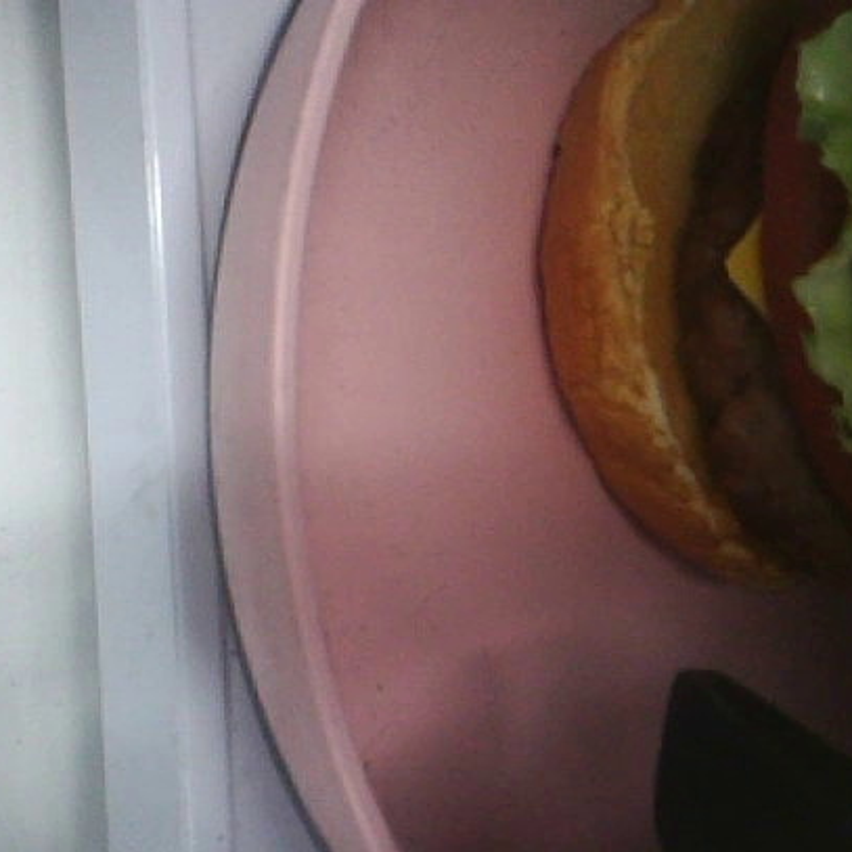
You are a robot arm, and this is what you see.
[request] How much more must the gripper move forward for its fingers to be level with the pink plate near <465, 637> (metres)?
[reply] 0.048
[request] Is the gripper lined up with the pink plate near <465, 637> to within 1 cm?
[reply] nope
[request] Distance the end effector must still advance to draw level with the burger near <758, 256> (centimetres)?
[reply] 5.2
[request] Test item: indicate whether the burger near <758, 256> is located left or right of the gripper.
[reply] right
